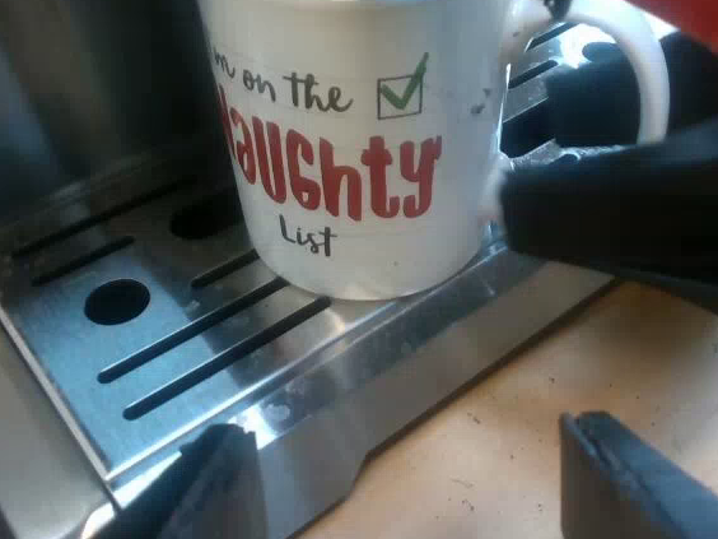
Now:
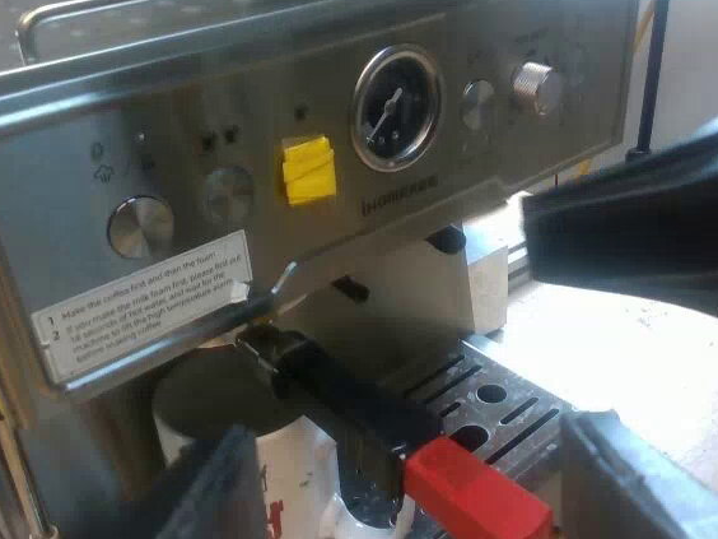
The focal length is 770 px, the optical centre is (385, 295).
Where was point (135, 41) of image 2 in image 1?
out of view
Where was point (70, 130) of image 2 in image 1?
out of view
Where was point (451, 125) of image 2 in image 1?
out of view
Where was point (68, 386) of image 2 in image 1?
out of view
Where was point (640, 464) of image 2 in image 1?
on the gripper
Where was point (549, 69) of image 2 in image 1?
out of view
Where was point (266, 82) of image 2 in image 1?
out of view
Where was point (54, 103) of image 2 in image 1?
out of view
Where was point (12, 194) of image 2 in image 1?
out of view
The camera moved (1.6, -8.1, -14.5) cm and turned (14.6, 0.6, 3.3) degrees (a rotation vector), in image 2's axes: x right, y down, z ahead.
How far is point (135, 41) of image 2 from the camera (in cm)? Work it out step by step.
Same point in image 1: out of view, so can't triangulate
Depth ≈ 21.0 cm
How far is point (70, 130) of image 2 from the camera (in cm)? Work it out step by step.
Same point in image 1: out of view, so can't triangulate
Depth ≈ 20.2 cm
